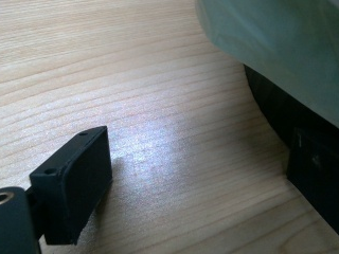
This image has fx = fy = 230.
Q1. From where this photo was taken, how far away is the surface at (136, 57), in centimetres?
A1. 13.8

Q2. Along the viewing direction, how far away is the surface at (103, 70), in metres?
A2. 0.133

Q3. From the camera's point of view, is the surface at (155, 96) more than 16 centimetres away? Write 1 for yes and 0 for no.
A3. 0

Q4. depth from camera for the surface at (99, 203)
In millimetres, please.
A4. 96

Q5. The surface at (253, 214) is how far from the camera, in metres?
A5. 0.094

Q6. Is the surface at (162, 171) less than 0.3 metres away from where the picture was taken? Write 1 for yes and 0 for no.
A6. 1

